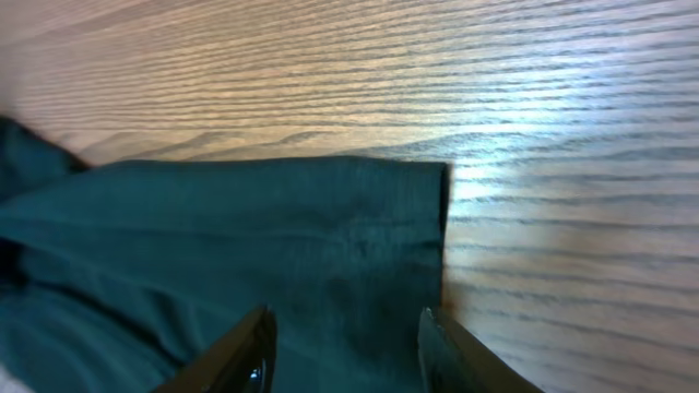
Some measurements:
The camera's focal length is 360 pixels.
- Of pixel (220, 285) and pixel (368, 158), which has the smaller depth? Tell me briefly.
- Pixel (368, 158) sits closer.
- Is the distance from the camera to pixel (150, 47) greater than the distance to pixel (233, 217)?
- yes
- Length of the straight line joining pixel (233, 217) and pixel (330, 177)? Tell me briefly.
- I get 7 cm.
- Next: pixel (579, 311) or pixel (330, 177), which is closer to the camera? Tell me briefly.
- It looks like pixel (579, 311) is nearer.
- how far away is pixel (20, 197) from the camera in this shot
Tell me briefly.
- About 31 cm.
